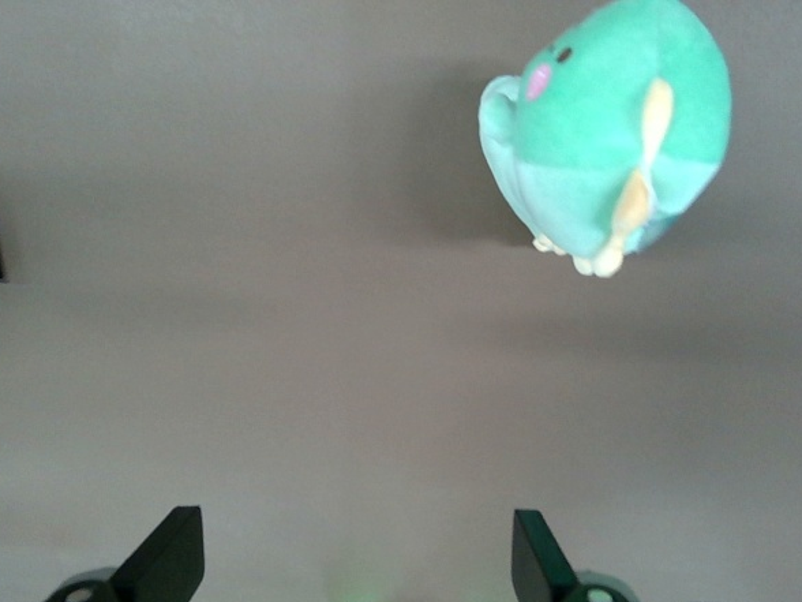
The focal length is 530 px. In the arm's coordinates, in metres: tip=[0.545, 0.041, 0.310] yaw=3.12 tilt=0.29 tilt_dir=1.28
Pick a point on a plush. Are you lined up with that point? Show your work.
Plush: at (604, 142)
Going straight down, the gripper lands at: (409, 257)
Error right in the picture ≈ 0.098 m
Error up in the picture ≈ 0.104 m
Picture right, in the arm's axes = (cos(yaw), sin(yaw)) = (cos(3.12), sin(3.12)) = (-1.000, 0.022)
Picture up, in the arm's axes = (-sin(yaw), cos(yaw)) = (-0.022, -1.000)
Move = error right × picture right + error up × picture up = 0.098 × (-1.000, 0.022) + 0.104 × (-0.022, -1.000) = (-0.100, -0.102) m
Goal = tip + move = (0.545, 0.041) + (-0.100, -0.102) = (0.445, -0.061) m
Length of the move = √((-0.100)² + (-0.102)²) = 0.143 m
Lined up (within 0.02 m)? 0.143 ≥ 0.02, so no
